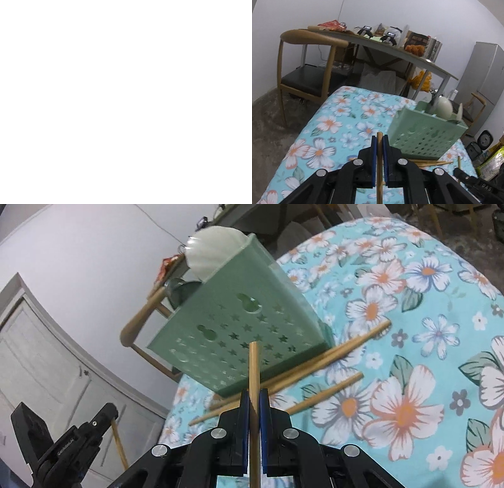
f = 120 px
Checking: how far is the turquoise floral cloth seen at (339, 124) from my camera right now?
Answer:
29.7 cm
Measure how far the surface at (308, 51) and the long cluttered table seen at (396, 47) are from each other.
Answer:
151.3 cm
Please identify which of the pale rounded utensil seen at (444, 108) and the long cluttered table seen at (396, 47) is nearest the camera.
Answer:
the pale rounded utensil
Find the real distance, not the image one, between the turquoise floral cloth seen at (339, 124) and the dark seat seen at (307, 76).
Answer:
55.8 cm
